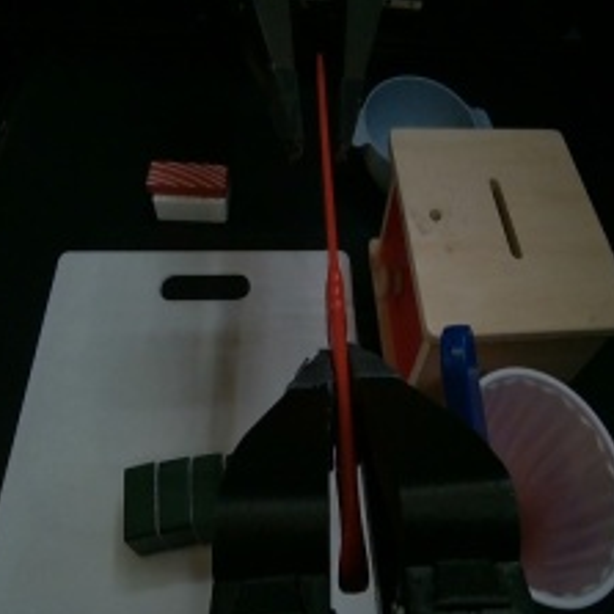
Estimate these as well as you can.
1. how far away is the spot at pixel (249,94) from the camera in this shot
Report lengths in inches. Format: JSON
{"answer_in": 20.9}
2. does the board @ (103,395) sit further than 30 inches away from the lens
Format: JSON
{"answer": false}
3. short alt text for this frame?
Gripper holding a red utensil over a dim tabletop
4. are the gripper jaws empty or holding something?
holding a thin red utensil
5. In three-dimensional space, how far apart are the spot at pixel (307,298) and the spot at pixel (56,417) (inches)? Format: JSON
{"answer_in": 8.6}
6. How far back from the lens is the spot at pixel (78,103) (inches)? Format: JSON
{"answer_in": 19.8}
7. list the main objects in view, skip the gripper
cutting board, wooden box, blue bowl, ribbed white container, red-and-white block, green blocks, red utensil, blue handle
